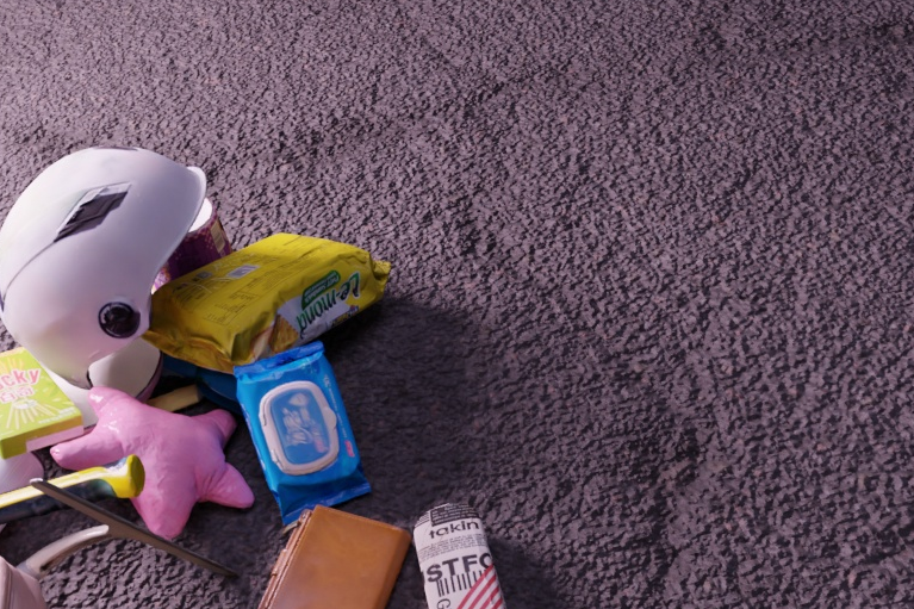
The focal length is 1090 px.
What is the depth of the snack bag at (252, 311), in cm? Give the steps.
Edges: (154, 346), (370, 254)
True size ≈ 24.4 cm
Apparent size = √((370 - 154)² + (346 - 254)²) = 235 px
Distance from the camera = focal length × true size / apparent size = 1090 × 24.4 / 235 = 113.2 cm
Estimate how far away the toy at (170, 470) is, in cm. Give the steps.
Edges: (58, 465), (233, 466)
True size ≈ 16.4 cm
Apparent size = √((233 - 58)² + (466 - 465)²) = 175 px
Distance from the camera = focal length × true size / apparent size = 1090 × 16.4 / 175 = 102.1 cm
